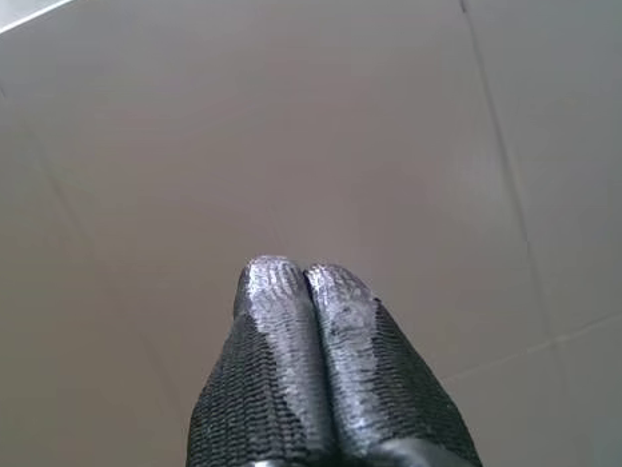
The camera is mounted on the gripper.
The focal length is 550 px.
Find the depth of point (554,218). 24.4 centimeters
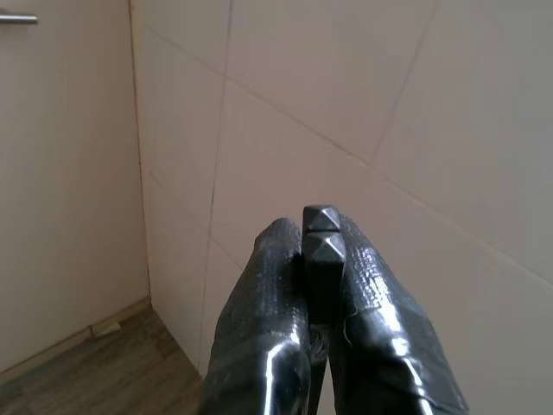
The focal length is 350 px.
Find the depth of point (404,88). 24.5 centimeters
